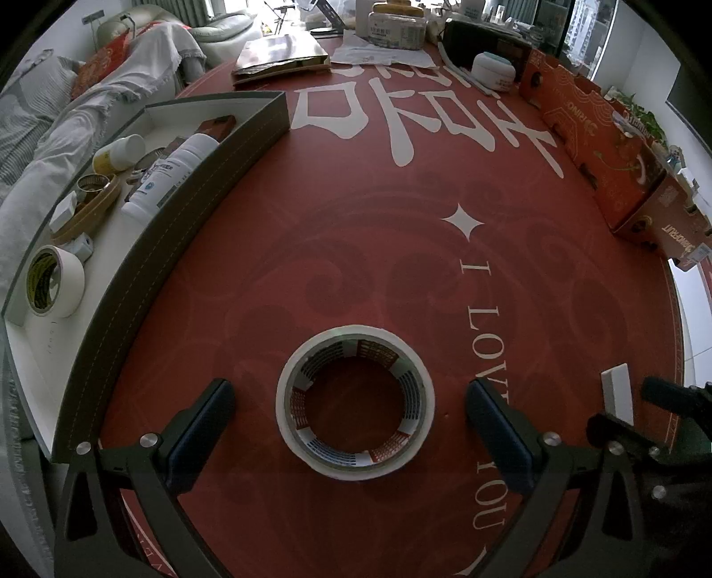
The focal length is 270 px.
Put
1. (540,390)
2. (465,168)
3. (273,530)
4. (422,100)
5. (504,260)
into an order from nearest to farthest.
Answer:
(273,530) → (540,390) → (504,260) → (465,168) → (422,100)

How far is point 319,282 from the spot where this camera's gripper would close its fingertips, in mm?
48

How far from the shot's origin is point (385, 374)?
11.5cm

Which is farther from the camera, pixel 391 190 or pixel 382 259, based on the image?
pixel 391 190

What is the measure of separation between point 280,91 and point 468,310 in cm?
20.1

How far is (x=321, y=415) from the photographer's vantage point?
10.8cm

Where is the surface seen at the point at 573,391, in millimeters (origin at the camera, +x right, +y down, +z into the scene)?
(124, 48, 108)

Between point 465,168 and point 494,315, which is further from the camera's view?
point 465,168

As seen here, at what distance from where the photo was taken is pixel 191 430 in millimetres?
72

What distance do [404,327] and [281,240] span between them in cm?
7.9

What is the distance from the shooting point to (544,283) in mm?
133

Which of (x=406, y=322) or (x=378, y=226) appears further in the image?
(x=378, y=226)

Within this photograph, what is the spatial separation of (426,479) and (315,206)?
0.153m

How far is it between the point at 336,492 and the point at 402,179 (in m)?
0.178

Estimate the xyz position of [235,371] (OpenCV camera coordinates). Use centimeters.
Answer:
(-5.2, 3.1, 11.5)

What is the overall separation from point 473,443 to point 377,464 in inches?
2.16

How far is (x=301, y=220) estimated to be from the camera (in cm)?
14.8

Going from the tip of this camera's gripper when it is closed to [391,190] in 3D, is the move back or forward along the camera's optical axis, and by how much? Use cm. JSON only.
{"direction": "forward", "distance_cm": 2.7}

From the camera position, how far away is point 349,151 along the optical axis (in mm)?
174

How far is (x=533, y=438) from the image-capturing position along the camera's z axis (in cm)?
6.2

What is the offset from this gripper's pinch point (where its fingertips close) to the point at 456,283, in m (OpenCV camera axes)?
(0.055, -0.045, 0.002)

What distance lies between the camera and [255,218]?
0.150 metres

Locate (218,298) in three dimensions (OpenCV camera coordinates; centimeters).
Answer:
(-6.7, -0.3, 12.9)

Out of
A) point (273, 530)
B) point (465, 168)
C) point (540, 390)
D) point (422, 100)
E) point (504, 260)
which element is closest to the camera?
point (273, 530)

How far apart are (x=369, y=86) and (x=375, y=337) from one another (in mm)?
285

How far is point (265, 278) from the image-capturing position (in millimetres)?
134

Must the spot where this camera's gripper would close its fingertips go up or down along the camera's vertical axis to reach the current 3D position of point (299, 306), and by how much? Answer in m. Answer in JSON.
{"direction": "up", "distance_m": 0.034}
